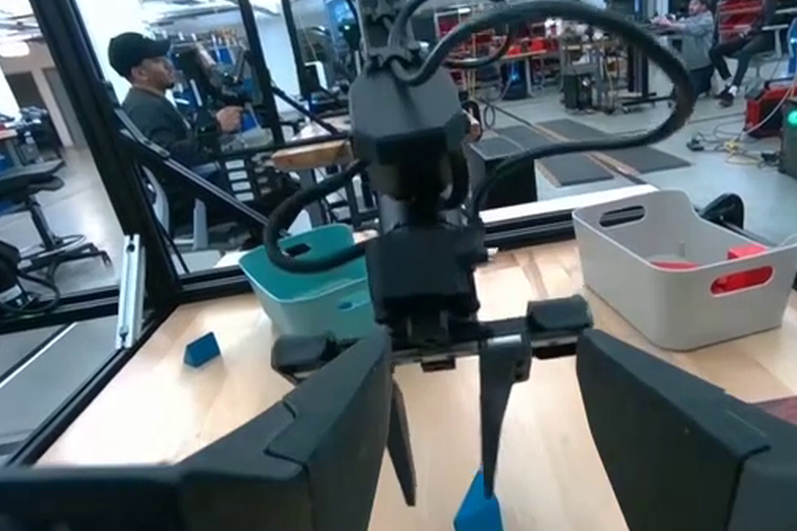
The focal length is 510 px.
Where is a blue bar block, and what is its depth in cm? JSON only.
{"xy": [479, 516], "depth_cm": 28.5}
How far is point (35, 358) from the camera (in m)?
2.487
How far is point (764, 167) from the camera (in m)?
3.422
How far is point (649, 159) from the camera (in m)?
3.918
